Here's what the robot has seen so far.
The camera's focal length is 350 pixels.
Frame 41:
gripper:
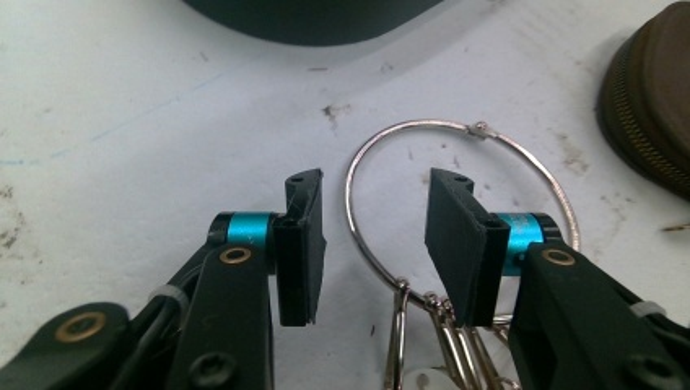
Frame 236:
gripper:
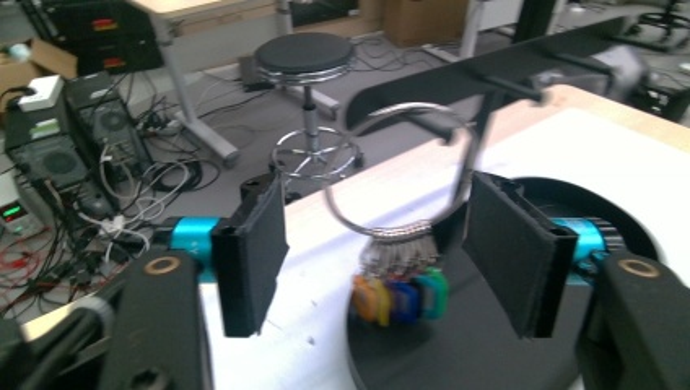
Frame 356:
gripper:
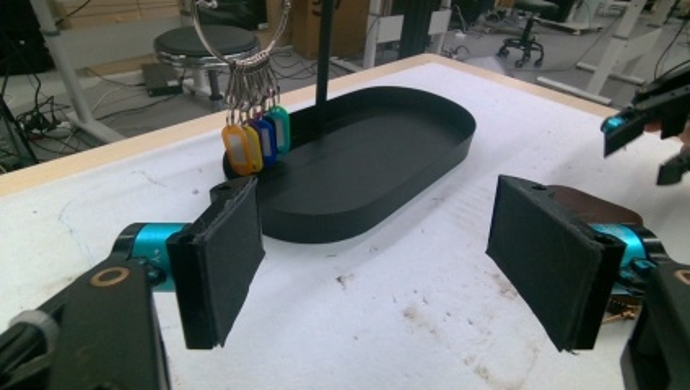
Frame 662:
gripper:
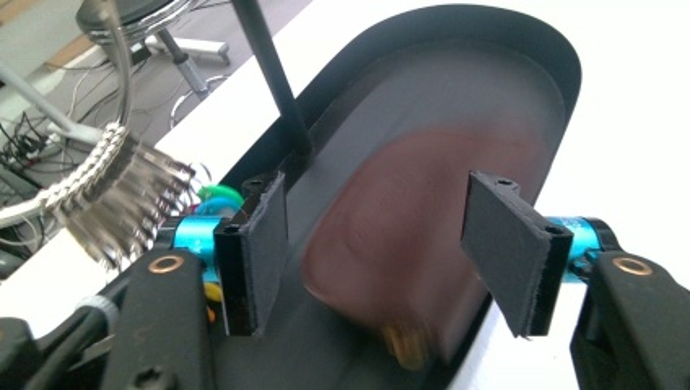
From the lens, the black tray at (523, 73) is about 24 cm away.
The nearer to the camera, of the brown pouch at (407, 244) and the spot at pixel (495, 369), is the spot at pixel (495, 369).
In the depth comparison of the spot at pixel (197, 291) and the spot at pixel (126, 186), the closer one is the spot at pixel (197, 291).
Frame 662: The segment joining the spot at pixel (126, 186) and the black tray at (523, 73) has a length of 24 cm.
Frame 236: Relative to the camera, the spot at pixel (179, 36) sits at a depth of 146 cm.
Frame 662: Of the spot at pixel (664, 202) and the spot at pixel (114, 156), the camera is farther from the spot at pixel (664, 202).
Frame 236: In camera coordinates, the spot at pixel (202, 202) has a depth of 134 cm.
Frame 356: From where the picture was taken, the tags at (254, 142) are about 30 cm away.
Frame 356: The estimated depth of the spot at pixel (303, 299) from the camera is 23 cm.
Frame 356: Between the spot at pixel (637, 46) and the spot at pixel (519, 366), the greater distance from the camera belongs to the spot at pixel (637, 46).
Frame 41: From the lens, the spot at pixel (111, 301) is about 11 cm away.
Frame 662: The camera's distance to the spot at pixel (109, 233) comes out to 12 cm.
